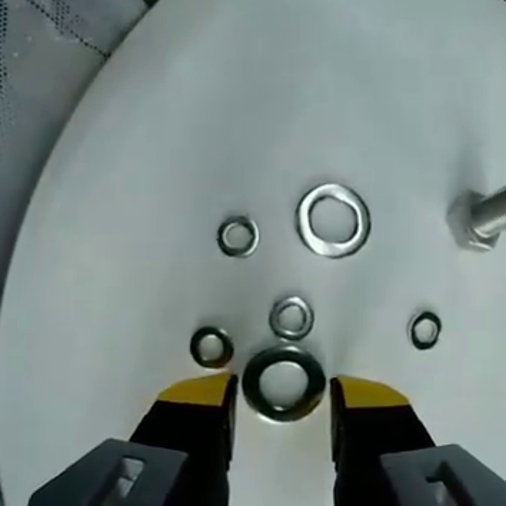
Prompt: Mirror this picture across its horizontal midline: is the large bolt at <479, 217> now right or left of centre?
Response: Right.

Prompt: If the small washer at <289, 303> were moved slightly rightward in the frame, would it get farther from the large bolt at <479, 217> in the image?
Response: No.

